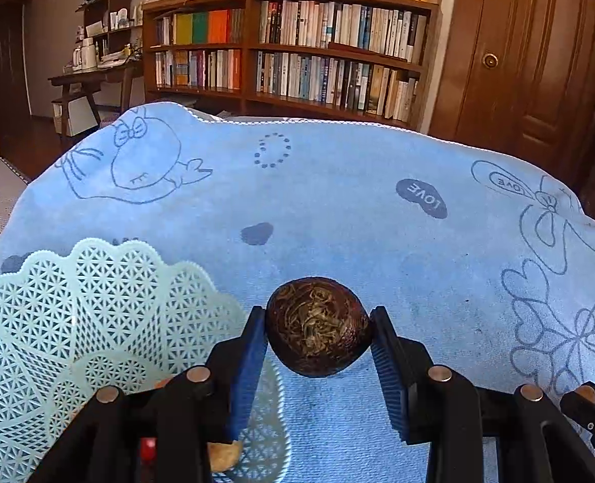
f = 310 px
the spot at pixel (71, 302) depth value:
18.0 cm.
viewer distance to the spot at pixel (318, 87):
129.4 cm.
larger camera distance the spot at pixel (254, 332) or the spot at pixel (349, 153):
The spot at pixel (349, 153).
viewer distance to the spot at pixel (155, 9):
132.4 cm.
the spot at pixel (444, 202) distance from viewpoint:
36.9 cm.
